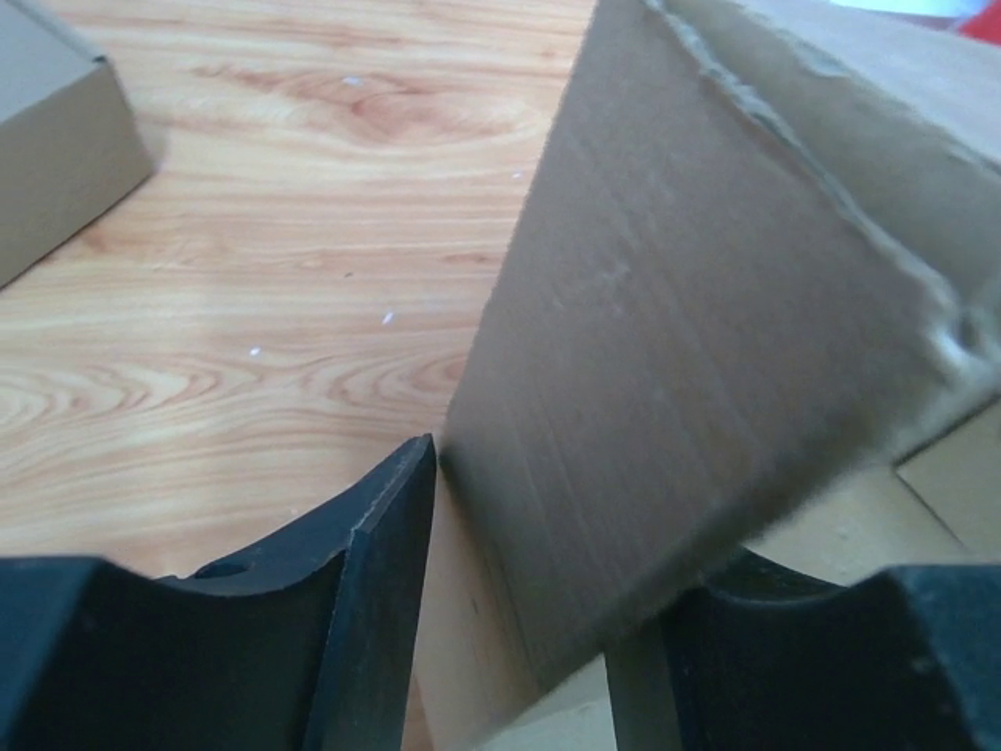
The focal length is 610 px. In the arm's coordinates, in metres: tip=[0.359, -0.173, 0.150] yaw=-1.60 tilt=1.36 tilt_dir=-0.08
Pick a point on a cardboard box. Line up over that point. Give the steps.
Cardboard box: at (74, 155)
Spot straight below the gripper: (507, 457)
Error right in the picture ≈ -0.175 m
Error up in the picture ≈ 0.150 m
Picture right, in the arm's axes = (cos(yaw), sin(yaw)) = (cos(-1.60), sin(-1.60)) = (-0.029, -1.000)
Picture up, in the arm's axes = (-sin(yaw), cos(yaw)) = (1.000, -0.029)
Move = error right × picture right + error up × picture up = -0.175 × (-0.029, -1.000) + 0.150 × (1.000, -0.029) = (0.155, 0.171) m
Target = tip + move = (0.359, -0.173) + (0.155, 0.171) = (0.514, -0.002) m
Distance to move = √(0.155² + 0.171²) = 0.231 m
Lined up to begin with (within 0.02 m)? 0.231 ≥ 0.02, so no
